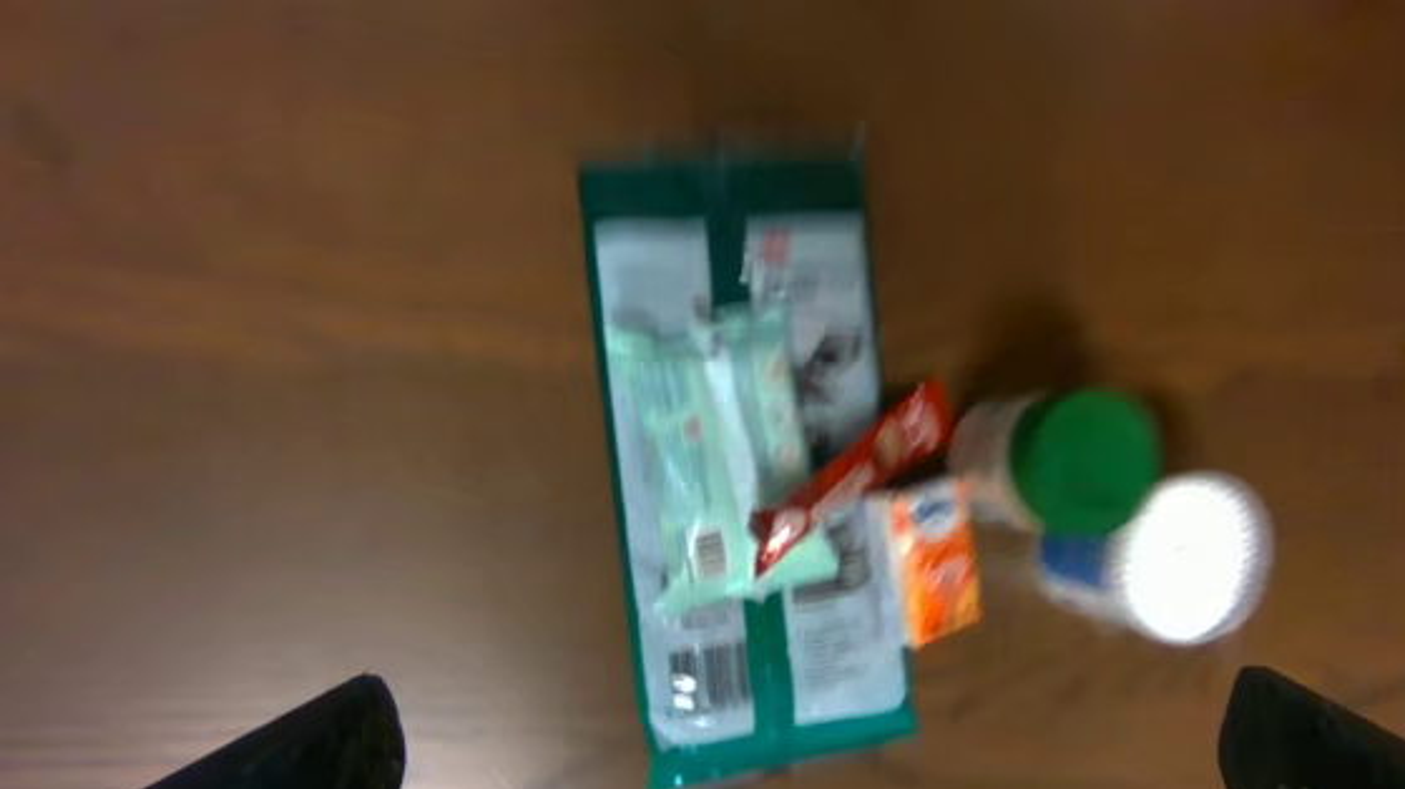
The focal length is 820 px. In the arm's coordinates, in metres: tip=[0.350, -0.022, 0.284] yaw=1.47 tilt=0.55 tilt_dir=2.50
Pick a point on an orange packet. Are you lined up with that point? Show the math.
Orange packet: at (918, 513)
Spot straight below the gripper: (608, 542)
Gap right in the image: about 0.139 m
Gap up in the image: about 0.014 m
Image right, in the arm's axes = (cos(yaw), sin(yaw)) = (cos(1.47), sin(1.47)) = (0.101, 0.995)
Image up, in the arm's axes = (-sin(yaw), cos(yaw)) = (-0.995, 0.101)
Move = gap right * image right + gap up * image up = 0.139 * (0.101, 0.995) + 0.014 * (-0.995, 0.101) = (0.000, 0.140) m
New position = tip + move = (0.350, -0.022) + (0.000, 0.140) = (0.350, 0.118) m
Distance to move = sqrt(0.000^2 + 0.140^2) = 0.140 m
Lined up (within 0.02 m)? 0.140 >= 0.02, so no
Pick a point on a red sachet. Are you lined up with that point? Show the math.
Red sachet: at (908, 438)
Spot straight below the gripper: (608, 542)
Gap right in the image: about 0.145 m
Gap up in the image: about 0.051 m
Image right, in the arm's axes = (cos(yaw), sin(yaw)) = (cos(1.47), sin(1.47)) = (0.101, 0.995)
Image up, in the arm's axes = (-sin(yaw), cos(yaw)) = (-0.995, 0.101)
Move = gap right * image right + gap up * image up = 0.145 * (0.101, 0.995) + 0.051 * (-0.995, 0.101) = (-0.036, 0.149) m
New position = tip + move = (0.350, -0.022) + (-0.036, 0.149) = (0.314, 0.127) m
Distance to move = sqrt((-0.036)^2 + 0.149^2) = 0.153 m
Lined up (within 0.02 m)? 0.153 >= 0.02, so no
